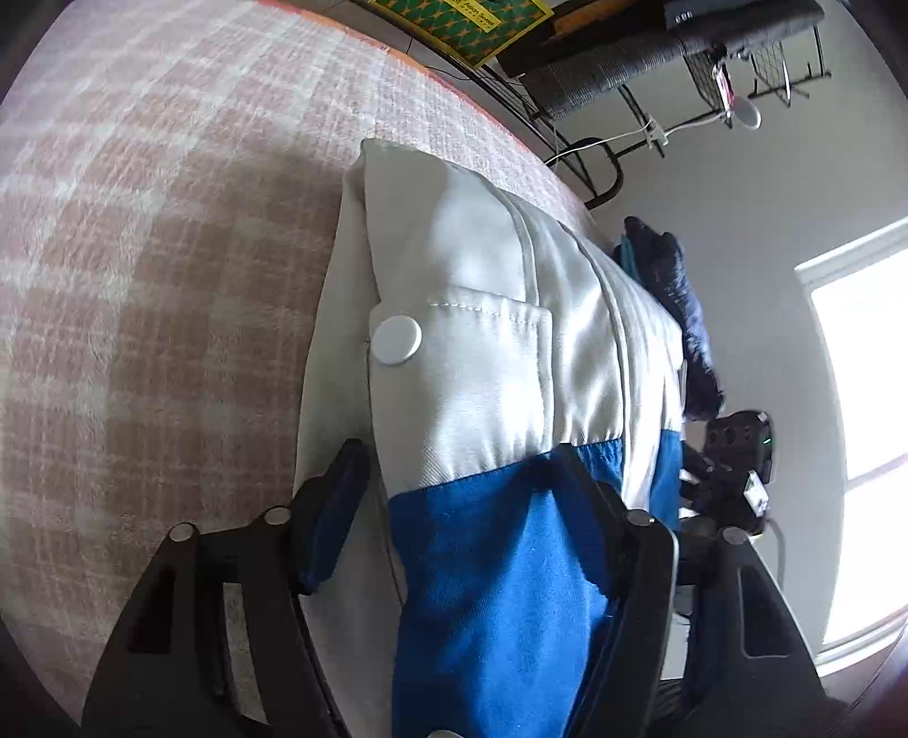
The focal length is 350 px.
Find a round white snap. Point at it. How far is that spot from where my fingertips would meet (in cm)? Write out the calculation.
Where the fingertips would meet: pixel (454, 450), depth: about 13.1 cm
Round white snap: pixel (396, 339), depth: about 9.1 cm
Forward = object depth - fingertip depth = 9.1 - 13.1 = -4.0 cm
Right of the fingertips: about -1.5 cm
Down from the fingertips: about -4.0 cm
Straight-line distance = sqrt(forward^2 + right^2 + down^2) = sqrt((-4.0)^2 + (-1.5)^2 + (-4.0)^2) = 5.9 cm
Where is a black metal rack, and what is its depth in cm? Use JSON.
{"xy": [637, 108], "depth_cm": 71.3}
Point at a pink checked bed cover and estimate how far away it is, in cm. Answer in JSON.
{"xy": [171, 283], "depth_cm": 8.9}
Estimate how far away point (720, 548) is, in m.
0.060
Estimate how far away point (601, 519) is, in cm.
7.6
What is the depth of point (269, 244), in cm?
12.0
